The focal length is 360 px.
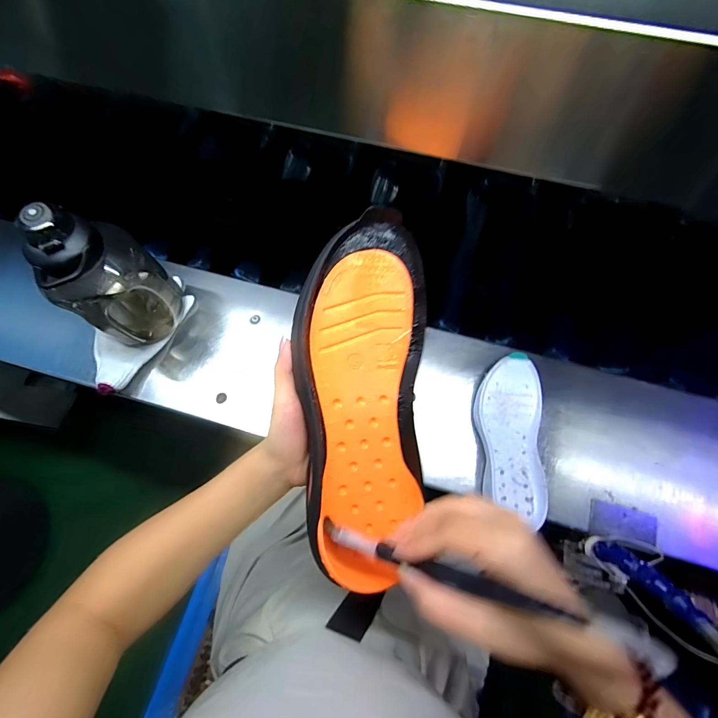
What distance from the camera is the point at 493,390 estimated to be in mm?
525

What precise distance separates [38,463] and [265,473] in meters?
1.215

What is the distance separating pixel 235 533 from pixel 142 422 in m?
1.131

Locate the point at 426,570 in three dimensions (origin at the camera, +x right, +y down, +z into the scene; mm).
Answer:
(42, 130, 221)

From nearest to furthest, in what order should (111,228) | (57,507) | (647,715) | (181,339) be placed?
(647,715) < (111,228) < (181,339) < (57,507)

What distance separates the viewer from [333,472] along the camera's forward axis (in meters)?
0.296

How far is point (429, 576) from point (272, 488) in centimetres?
14.6

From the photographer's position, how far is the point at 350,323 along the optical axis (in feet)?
1.012

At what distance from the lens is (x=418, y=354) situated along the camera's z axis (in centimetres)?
32.1

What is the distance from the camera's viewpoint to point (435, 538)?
0.217 meters

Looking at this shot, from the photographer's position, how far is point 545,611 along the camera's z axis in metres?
0.174

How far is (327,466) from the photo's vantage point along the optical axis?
0.965 feet

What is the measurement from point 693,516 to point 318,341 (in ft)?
1.822

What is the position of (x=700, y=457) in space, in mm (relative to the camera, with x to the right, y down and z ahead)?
(468, 135, 492)

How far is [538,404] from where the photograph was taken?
1.663ft

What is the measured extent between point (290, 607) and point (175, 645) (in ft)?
0.980

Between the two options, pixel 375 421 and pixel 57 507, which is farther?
pixel 57 507

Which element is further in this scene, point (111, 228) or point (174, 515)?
point (111, 228)

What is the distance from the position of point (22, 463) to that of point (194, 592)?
90.7 centimetres

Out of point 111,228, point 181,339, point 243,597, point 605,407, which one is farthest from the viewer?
point 181,339

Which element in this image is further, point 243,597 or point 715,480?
point 715,480

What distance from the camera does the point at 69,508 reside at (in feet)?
3.757

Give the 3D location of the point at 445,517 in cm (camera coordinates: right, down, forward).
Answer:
(5.4, 10.0, 22.6)
